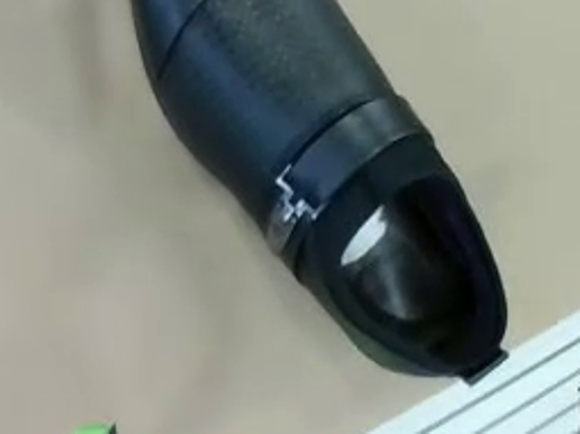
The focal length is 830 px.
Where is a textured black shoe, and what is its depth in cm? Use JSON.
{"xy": [271, 87], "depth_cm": 33.8}
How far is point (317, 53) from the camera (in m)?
0.342
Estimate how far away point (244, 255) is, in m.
0.414
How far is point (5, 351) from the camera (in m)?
0.377
